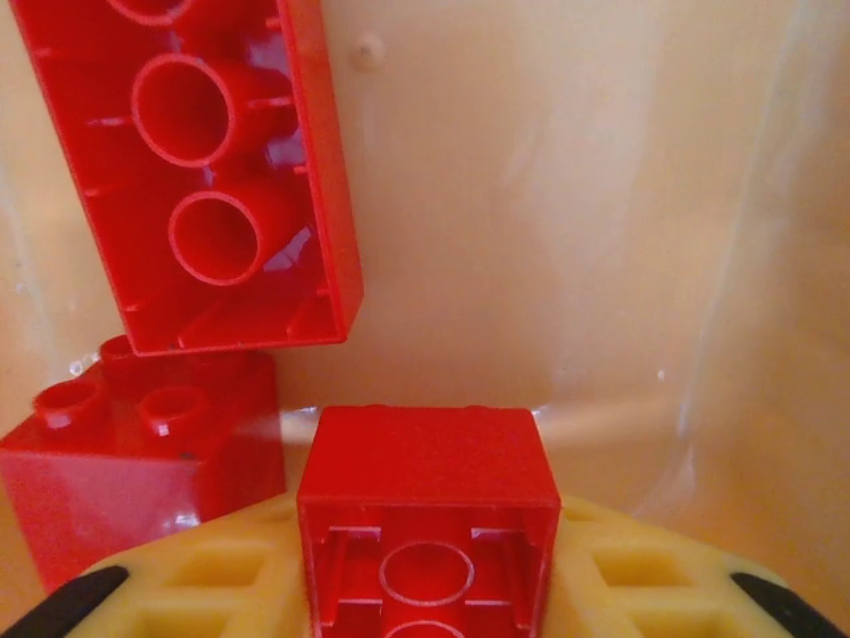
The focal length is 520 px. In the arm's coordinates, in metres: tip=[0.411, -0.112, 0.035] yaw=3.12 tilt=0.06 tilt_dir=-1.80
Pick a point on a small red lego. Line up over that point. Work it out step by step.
Small red lego: at (429, 508)
Spot straight below the gripper: (425, 513)
Error right in the image ~ 0.001 m
Error up in the image ~ 0.017 m
Image right, in the arm's axes = (cos(yaw), sin(yaw)) = (cos(3.12), sin(3.12)) = (-1.000, 0.022)
Image up, in the arm's axes = (-sin(yaw), cos(yaw)) = (-0.022, -1.000)
Move = error right * image right + error up * image up = 0.001 * (-1.000, 0.022) + 0.017 * (-0.022, -1.000) = (-0.001, -0.017) m
Goal = tip + move = (0.411, -0.112) + (-0.001, -0.017) = (0.410, -0.129) m
Distance to move = sqrt((-0.001)**2 + (-0.017)**2) = 0.017 m
Already lined up (within 0.02 m)? 0.017 < 0.02, so yes
